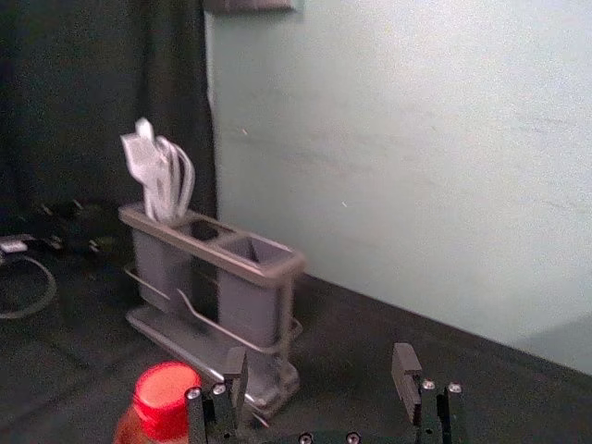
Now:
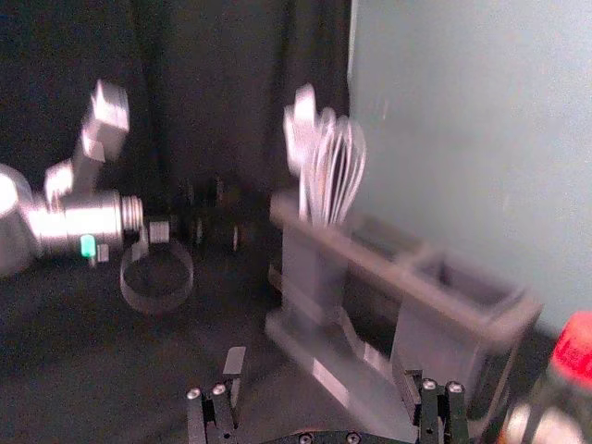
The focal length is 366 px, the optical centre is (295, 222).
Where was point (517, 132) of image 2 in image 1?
[346, 142]
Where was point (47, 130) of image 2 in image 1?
out of view
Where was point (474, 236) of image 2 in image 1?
[327, 229]
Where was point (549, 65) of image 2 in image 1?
[359, 90]
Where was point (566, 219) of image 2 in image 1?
[387, 208]
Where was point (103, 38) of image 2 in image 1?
out of view
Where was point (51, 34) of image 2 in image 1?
out of view
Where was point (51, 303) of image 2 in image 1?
out of view
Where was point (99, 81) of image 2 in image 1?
out of view
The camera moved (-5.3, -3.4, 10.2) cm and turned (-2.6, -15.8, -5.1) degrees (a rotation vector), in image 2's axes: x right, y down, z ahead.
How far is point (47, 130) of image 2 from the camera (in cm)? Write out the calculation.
Same point in image 1: out of view, so can't triangulate
Depth ≈ 70.3 cm
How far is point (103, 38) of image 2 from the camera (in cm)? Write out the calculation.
Same point in image 1: out of view, so can't triangulate
Depth ≈ 67.8 cm
